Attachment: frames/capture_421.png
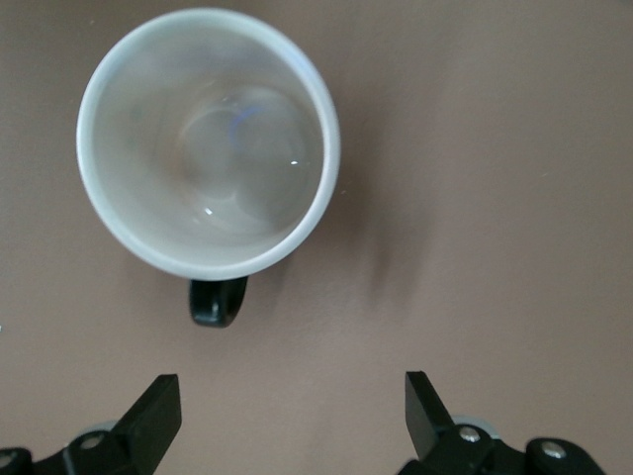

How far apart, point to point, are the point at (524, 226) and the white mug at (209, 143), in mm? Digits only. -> 185
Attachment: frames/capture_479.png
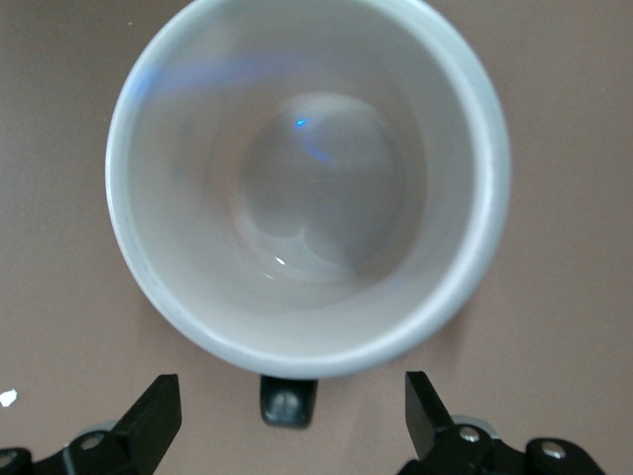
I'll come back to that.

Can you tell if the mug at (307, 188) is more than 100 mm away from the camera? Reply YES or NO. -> YES
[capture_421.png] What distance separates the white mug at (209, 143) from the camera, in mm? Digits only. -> 213
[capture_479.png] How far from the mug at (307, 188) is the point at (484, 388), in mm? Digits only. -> 119
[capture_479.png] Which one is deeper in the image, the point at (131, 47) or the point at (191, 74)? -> point at (131, 47)
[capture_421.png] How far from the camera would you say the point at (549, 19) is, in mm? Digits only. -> 203
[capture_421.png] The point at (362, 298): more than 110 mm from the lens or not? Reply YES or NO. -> YES
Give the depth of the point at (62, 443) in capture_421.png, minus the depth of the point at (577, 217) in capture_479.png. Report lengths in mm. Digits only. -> 78
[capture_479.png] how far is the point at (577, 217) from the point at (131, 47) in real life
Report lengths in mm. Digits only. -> 207
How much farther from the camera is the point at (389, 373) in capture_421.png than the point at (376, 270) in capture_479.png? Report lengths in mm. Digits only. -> 64
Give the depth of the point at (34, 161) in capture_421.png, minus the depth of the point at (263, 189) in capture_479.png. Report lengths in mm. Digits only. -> 47
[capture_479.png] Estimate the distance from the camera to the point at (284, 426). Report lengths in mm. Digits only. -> 166
